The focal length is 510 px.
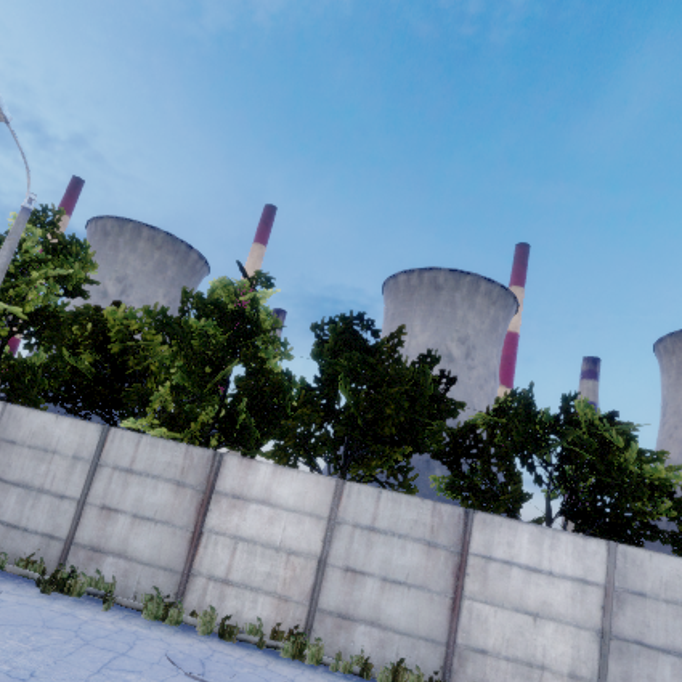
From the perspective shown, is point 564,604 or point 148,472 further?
point 148,472

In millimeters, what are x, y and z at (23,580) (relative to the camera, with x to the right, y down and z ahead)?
(-7169, 5414, 11269)

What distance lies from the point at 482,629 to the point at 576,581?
2277 millimetres

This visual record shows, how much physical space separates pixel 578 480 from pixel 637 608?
237 inches

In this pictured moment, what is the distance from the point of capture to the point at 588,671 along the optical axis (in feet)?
34.0

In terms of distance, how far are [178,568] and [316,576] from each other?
323 cm

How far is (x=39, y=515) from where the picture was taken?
12318 millimetres

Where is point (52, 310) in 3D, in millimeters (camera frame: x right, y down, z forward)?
(-11234, -1118, 19777)

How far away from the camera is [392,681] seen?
10055 millimetres

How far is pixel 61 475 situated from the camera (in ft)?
41.2

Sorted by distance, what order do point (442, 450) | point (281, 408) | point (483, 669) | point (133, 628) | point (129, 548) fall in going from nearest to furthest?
point (133, 628)
point (483, 669)
point (129, 548)
point (281, 408)
point (442, 450)

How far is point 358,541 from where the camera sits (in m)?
11.6

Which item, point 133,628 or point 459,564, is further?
point 459,564

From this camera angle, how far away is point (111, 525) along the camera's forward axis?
476 inches

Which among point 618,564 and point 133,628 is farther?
point 618,564

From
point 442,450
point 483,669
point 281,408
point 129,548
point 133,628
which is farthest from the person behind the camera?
point 442,450

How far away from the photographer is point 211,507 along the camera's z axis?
12083 mm

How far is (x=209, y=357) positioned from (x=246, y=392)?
179 cm

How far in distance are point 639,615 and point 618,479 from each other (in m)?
5.48

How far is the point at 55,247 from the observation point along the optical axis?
1975cm

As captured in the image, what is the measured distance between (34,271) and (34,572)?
36.0 feet

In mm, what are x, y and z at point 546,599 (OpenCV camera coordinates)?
(4361, 5545, 10847)

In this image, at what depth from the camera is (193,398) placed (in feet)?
56.9
